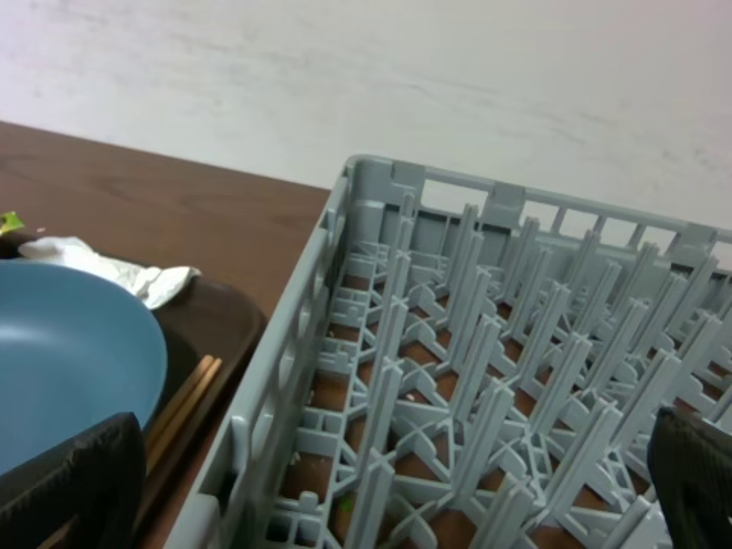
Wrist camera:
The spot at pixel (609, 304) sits 466 mm from the camera.
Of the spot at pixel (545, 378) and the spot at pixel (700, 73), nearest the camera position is the spot at pixel (545, 378).
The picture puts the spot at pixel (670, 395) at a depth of 362 mm.
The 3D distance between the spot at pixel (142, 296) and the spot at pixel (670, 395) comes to 401 mm.
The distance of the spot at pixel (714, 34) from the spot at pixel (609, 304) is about 305 mm.
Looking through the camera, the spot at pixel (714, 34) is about 484 mm away.
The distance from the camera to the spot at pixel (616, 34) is 497 mm.
